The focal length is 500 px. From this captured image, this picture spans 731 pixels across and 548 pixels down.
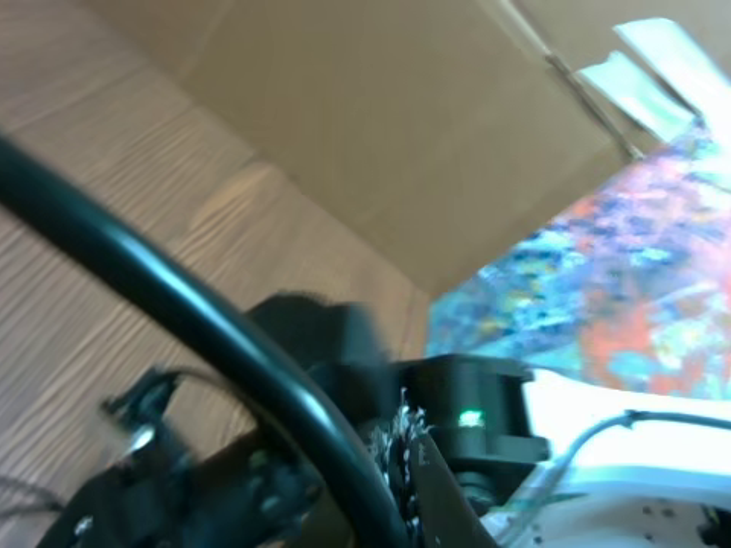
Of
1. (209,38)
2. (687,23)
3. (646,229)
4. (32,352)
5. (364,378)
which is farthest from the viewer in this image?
(646,229)

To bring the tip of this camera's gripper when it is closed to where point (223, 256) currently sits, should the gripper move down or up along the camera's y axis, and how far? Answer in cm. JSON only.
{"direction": "up", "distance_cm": 5.7}

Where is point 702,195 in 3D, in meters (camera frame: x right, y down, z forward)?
(0.550, -0.128, 0.765)

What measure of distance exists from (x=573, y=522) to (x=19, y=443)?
1.470ft

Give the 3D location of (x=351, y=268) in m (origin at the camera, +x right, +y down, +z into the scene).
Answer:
(-0.024, -0.009, 0.856)

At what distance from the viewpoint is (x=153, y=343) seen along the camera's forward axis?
0.546 m

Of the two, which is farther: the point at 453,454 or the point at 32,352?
the point at 32,352

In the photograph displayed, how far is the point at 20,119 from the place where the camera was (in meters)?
0.594

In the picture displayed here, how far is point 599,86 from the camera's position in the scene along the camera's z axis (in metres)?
0.689

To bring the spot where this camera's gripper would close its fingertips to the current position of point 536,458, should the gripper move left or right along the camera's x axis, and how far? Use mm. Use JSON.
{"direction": "right", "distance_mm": 82}

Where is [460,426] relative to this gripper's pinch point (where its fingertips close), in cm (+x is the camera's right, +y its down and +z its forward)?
(4.3, 4.5, 15.5)

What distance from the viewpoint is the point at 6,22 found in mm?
662

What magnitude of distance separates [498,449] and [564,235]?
70.1cm

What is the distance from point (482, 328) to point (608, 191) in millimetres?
383

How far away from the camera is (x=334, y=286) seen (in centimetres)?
79.8

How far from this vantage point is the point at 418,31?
698mm

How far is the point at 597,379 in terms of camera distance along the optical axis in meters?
1.052

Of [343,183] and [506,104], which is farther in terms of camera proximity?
[343,183]

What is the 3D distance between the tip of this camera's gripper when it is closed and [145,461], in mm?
210

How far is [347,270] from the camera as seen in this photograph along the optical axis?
0.847m

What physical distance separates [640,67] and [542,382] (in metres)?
0.590

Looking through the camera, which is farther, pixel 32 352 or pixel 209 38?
pixel 209 38

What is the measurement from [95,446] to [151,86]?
1.817 feet

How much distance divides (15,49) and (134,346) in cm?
42.5

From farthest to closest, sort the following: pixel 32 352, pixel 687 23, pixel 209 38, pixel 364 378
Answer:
pixel 209 38, pixel 687 23, pixel 32 352, pixel 364 378

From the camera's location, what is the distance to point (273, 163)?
869 millimetres

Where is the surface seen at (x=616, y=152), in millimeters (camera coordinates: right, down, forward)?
(390, -189, 741)
